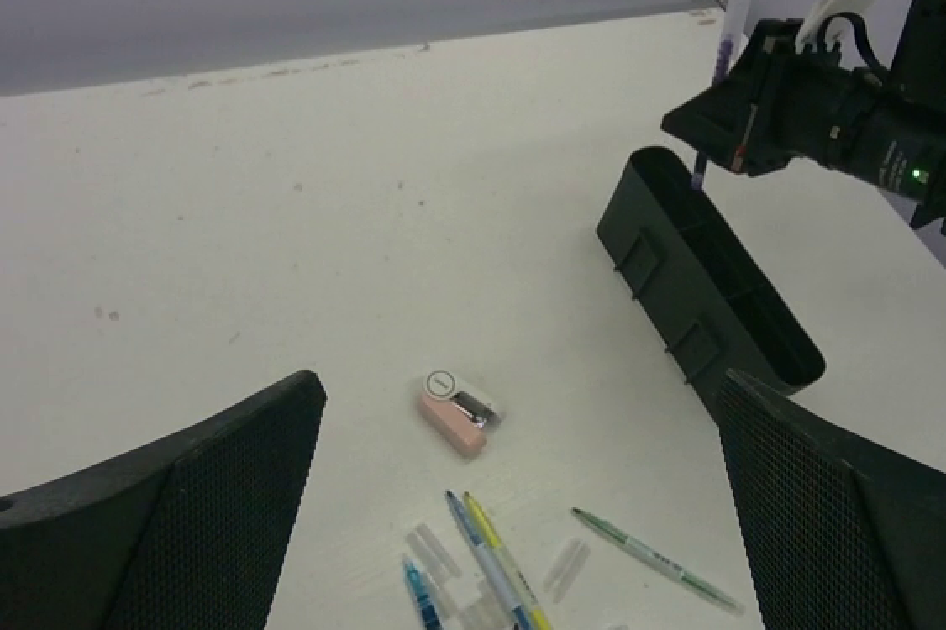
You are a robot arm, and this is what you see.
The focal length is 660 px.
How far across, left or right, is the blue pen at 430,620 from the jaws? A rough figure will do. Left 7cm
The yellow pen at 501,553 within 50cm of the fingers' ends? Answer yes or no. Yes
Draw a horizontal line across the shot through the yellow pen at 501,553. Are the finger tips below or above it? Above
